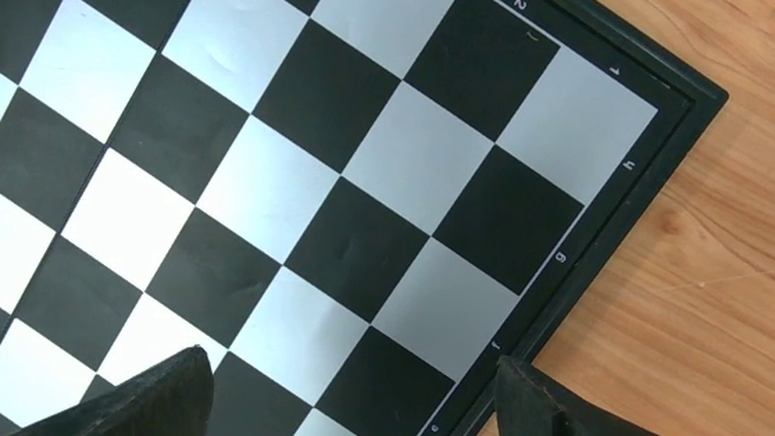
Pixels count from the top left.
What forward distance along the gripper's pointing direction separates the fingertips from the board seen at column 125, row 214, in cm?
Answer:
About 6.8 centimeters along the axis.
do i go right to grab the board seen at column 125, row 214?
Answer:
nope
